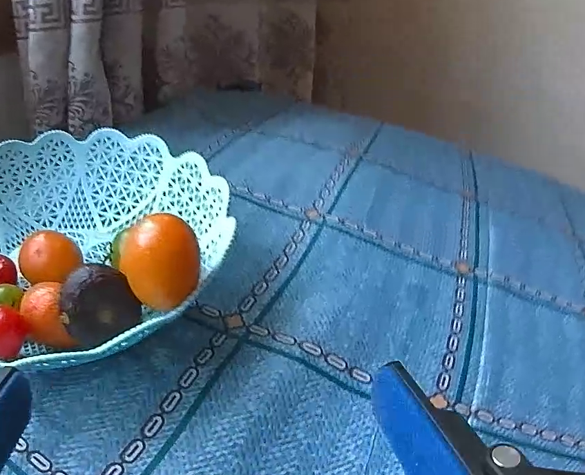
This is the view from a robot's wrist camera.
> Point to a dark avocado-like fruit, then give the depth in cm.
(97, 304), 17.3 centimeters
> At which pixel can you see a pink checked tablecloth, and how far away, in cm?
no pink checked tablecloth visible
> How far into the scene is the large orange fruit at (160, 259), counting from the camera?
17.3 centimeters
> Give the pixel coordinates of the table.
(515, 344)
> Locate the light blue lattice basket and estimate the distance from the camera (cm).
(66, 179), 28.9 centimeters
